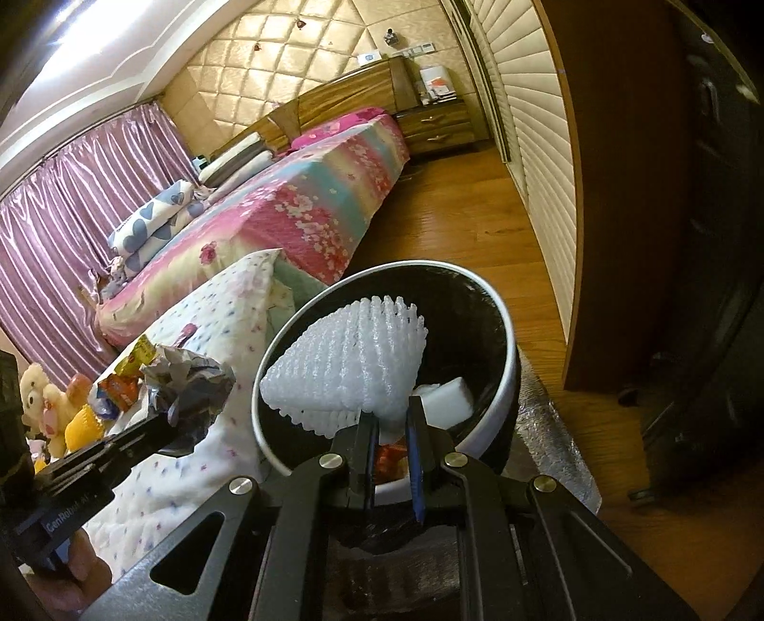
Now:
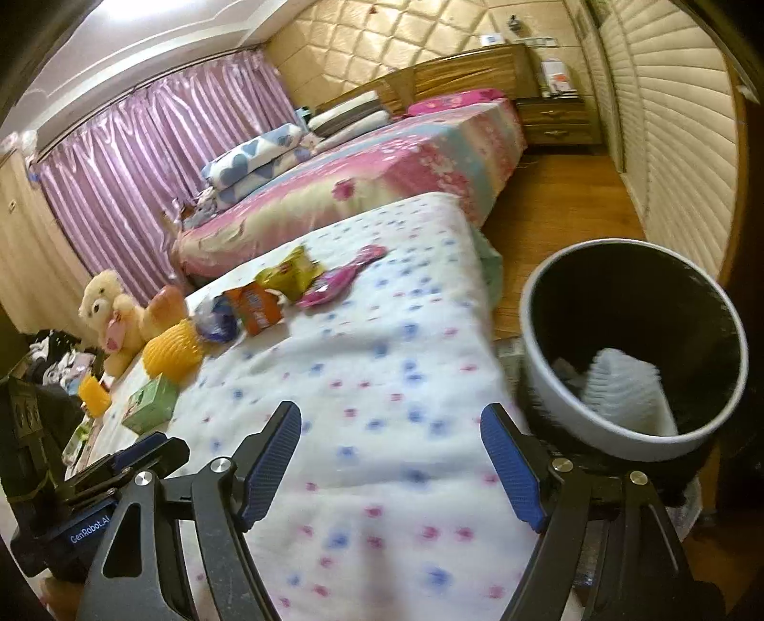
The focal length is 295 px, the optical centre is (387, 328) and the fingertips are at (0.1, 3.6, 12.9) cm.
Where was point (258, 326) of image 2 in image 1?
[126, 404]
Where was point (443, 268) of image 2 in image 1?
[217, 341]
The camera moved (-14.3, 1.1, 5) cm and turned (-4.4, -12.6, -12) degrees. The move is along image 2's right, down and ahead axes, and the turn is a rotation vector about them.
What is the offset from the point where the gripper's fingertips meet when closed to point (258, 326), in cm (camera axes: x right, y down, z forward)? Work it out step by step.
Same point in image 1: (126, 404)
Lens distortion: too large to triangulate
Depth by eye ≈ 26.2 cm
Right of the camera ≈ -12.3 cm
Down from the camera ≈ -0.2 cm
From the fingertips = (right, down, depth) - fingertips = (-12.3, -0.2, 26.2) - (0.1, 3.6, 12.9) = (-12.4, -3.8, 13.3) cm
Would closing now pinch that exact spot? no
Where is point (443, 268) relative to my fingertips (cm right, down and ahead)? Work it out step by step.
Same point in image 1: (217, 341)
Lens distortion: too large to triangulate
Depth by eye ≈ 22.1 cm
Right of the camera = (x - centre x) · depth / focal length = (443 - 387) · 22.1 / 295 = 4.2 cm
Down from the camera = (y - centre y) · depth / focal length = (268 - 328) · 22.1 / 295 = -4.5 cm
From the fingertips = (right, down, depth) - fingertips = (4.2, -4.5, 22.1) - (0.1, 3.6, 12.9) = (4.1, -8.1, 9.2) cm
Would closing now pinch that exact spot? no
